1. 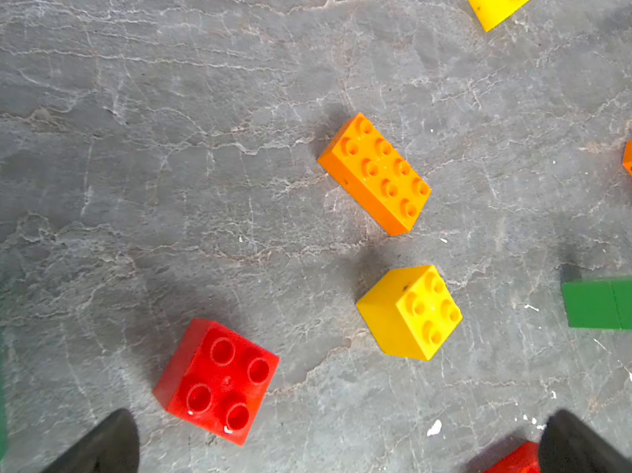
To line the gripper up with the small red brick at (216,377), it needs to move 4.6 cm to the left.
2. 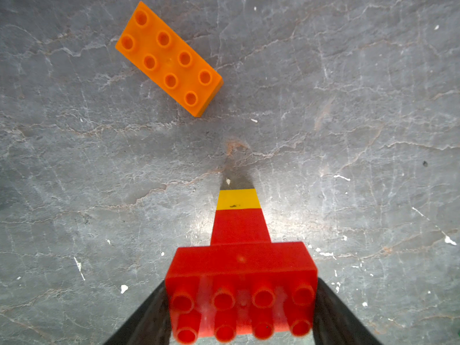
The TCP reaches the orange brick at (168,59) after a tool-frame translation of 4.9 cm to the left, 9.4 cm up and 8.2 cm forward.
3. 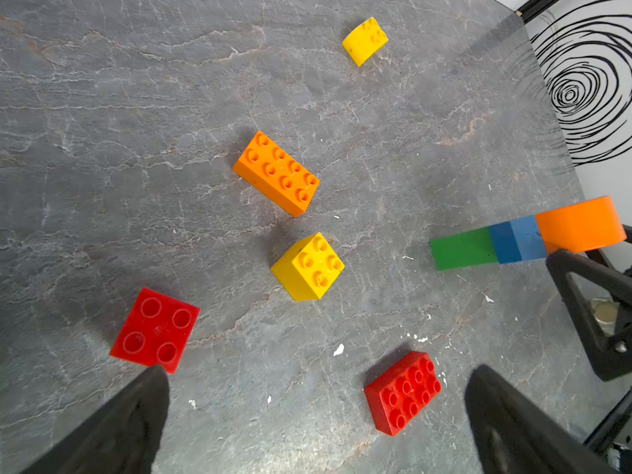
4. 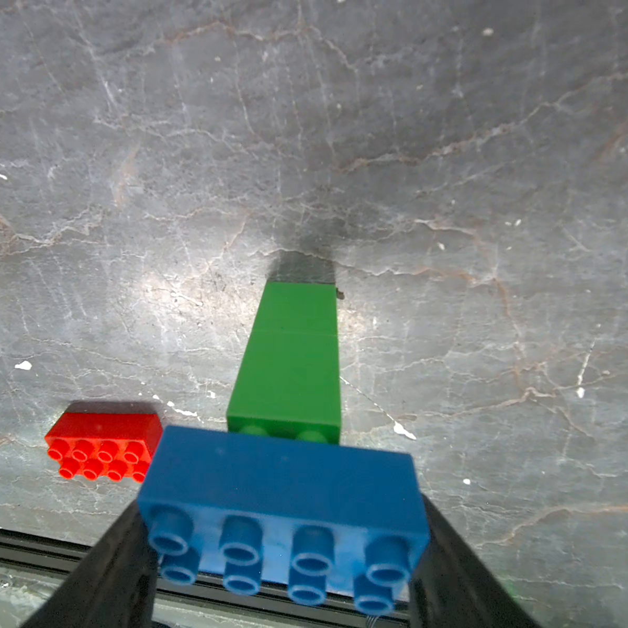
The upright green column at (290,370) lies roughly 3.7 cm from the fingertips.
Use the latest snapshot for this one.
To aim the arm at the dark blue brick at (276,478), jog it 0.1 cm to the left and 1.9 cm up.
